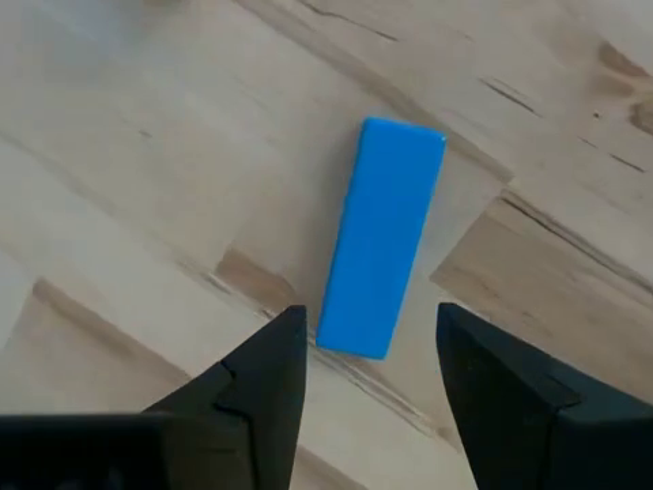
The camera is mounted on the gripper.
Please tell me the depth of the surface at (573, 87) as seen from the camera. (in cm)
12.8 cm.

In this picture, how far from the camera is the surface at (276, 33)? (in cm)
Looks like 13.5 cm.

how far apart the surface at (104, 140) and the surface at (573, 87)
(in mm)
They're about 152 mm apart.

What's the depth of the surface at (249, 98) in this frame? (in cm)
The surface at (249, 98) sits about 14.2 cm away.

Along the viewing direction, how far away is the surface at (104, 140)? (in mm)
Looks like 152 mm.

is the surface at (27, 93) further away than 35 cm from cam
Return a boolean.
false

